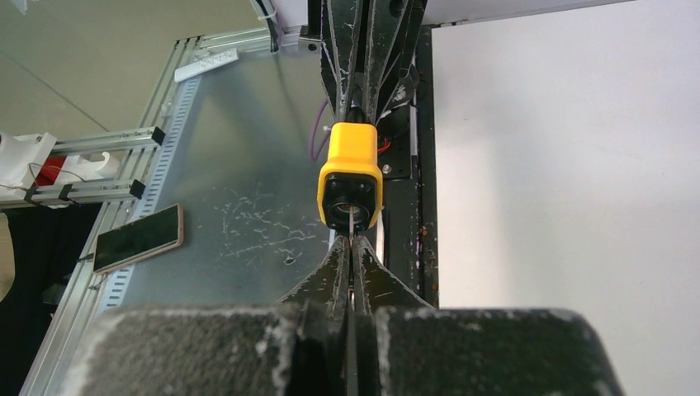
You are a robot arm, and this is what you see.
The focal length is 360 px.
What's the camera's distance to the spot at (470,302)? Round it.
0.44 metres
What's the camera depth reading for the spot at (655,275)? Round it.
0.41 metres
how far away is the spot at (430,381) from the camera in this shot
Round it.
0.03 metres
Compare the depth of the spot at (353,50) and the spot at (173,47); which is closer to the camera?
the spot at (353,50)
